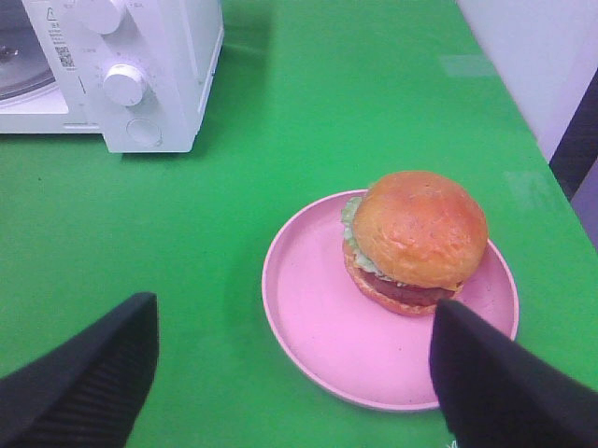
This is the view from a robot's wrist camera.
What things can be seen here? There is a burger on a pink plate, a white box with round knobs, a green surface and two dark gripper fingers.
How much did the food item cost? I can't tell what it cost from the photo.
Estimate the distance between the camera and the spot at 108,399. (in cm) 8.9
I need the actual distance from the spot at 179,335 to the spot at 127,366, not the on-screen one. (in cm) 30.6
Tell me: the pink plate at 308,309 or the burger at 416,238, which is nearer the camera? burger
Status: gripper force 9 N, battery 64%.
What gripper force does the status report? 9 N
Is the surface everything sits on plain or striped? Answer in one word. Plain
